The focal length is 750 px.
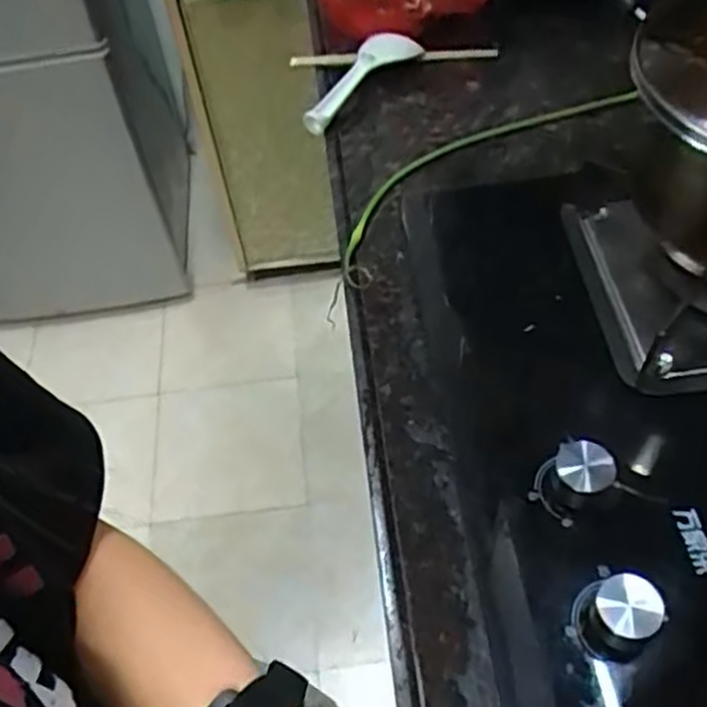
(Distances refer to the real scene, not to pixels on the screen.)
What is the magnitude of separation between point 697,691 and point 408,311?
330mm

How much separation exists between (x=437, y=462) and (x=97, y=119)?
3.372ft

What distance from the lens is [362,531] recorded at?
123.6 centimetres

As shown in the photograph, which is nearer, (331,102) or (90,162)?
(331,102)

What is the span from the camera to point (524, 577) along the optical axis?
1.586 feet

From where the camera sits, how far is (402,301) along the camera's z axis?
0.636 metres

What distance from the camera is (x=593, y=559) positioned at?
481 mm

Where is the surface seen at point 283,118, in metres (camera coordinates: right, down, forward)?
(-0.119, -0.401, 1.279)

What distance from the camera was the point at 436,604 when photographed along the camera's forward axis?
48.6 cm

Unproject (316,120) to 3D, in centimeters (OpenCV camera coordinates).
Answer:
(-3.7, -23.4, 75.3)

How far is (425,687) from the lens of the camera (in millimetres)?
460

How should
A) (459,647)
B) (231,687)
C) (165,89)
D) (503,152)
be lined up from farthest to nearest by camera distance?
(165,89) > (503,152) > (459,647) > (231,687)

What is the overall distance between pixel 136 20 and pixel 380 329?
1.430m

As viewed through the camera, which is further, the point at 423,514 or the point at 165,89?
the point at 165,89

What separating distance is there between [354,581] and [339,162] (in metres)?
0.716

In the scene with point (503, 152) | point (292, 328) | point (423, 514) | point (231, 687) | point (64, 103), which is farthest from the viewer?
point (292, 328)

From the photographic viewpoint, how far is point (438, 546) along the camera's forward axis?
0.508 meters

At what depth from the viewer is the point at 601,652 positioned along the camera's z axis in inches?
18.01

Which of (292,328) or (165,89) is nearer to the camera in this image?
(292,328)

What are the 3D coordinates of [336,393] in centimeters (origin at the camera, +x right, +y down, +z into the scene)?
(-3.3, 7.9, 150.2)

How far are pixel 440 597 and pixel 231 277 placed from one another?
3.981ft

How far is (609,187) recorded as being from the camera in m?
0.622

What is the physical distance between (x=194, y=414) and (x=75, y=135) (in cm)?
54.2
